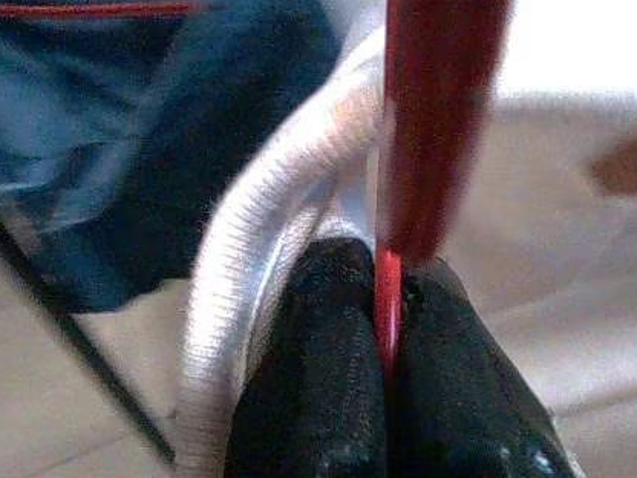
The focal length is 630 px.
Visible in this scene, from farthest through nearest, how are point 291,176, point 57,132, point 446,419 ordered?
1. point 57,132
2. point 291,176
3. point 446,419

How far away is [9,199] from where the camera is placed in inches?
14.10

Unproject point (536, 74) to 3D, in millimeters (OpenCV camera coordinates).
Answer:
(24, -18, 68)

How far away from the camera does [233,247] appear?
81 mm

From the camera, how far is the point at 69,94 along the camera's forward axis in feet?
1.32

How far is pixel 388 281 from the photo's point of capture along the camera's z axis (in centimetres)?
7.3

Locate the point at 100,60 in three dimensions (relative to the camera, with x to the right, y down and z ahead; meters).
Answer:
(-0.132, -0.107, 0.367)

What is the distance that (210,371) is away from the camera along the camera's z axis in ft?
0.27

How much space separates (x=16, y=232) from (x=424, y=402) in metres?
0.36

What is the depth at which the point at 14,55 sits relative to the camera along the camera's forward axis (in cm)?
38.5

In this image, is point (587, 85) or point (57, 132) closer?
point (587, 85)

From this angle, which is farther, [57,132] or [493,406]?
[57,132]

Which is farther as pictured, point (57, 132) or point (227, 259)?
point (57, 132)

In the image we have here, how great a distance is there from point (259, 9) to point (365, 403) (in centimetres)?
27.3

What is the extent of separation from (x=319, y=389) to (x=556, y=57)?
46mm

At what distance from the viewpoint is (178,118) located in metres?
0.32

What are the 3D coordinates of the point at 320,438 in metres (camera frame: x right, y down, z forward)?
(0.000, 0.019, 0.057)

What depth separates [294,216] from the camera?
83 millimetres

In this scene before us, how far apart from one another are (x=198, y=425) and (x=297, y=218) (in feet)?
0.10

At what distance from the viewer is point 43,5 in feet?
1.14

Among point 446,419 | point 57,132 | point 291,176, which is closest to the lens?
point 446,419

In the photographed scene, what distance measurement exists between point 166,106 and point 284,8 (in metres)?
0.08

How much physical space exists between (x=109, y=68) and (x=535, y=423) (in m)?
0.36
